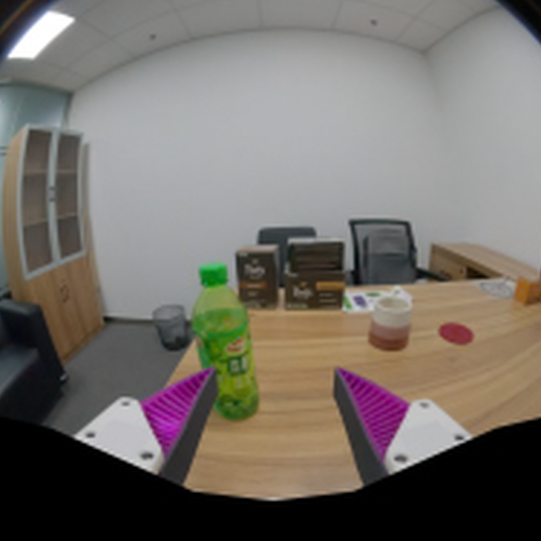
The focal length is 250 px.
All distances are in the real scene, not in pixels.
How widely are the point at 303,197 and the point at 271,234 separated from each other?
40.7cm

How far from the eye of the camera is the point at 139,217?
6.081ft

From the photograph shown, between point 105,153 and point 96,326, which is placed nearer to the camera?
point 105,153

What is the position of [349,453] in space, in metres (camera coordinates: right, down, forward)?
(0.087, 0.202, 0.212)

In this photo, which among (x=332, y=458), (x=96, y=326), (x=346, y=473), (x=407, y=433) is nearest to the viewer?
(x=407, y=433)

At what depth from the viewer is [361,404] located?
105 millimetres

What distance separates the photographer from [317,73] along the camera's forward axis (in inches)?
55.87

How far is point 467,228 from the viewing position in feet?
4.687

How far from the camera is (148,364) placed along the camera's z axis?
5.376ft

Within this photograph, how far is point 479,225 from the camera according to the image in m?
1.267

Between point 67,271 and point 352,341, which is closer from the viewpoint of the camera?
point 352,341

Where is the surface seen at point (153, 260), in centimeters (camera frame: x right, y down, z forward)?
(-97.7, -8.5, 195.0)

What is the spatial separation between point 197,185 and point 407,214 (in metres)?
1.595

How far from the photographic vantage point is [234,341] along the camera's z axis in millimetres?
245

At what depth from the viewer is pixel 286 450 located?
23.0 centimetres

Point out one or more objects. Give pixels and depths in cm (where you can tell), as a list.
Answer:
- green bottle [225,343]: 24.3 cm
- table [499,384]

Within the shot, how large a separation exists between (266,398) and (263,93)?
1.899 m

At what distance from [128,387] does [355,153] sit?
2262mm
